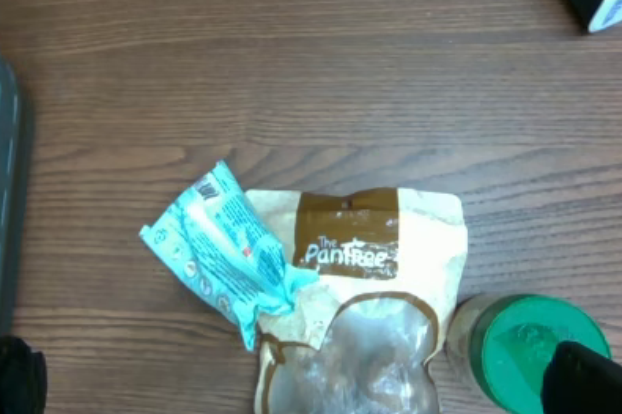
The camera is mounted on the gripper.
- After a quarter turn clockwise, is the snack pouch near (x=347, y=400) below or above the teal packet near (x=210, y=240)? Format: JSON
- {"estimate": "below"}
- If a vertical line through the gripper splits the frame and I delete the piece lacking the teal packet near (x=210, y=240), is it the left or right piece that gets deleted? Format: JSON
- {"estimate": "right"}
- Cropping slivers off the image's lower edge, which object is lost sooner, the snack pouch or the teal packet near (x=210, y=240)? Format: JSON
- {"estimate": "the snack pouch"}
